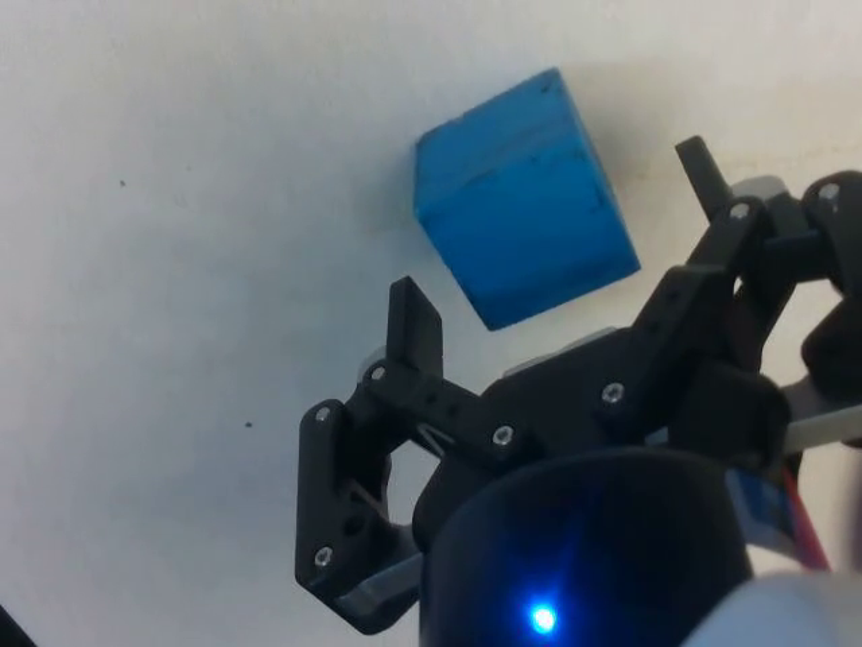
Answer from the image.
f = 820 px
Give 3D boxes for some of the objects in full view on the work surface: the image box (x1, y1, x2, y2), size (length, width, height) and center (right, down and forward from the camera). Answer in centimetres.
1. blue cube: [415, 69, 640, 330], [4.9, 4.8, 5.2], [2.8, -3.9, 25.0] cm

